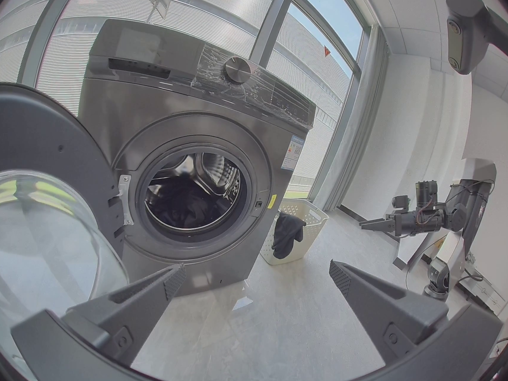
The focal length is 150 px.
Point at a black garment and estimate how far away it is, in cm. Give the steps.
Position in the image: (287, 234)
Edge pixels: (273, 233), (302, 240)
Size in pixels = √((302 − 273)² + (240 − 233)²) = 30 px
True size ≈ 14.8 cm
Depth = focal length × true size / size in pixels = 150 × 14.8 / 30 = 74.0 cm
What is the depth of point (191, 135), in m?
0.311
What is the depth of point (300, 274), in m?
0.857
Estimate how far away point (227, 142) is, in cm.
36.2
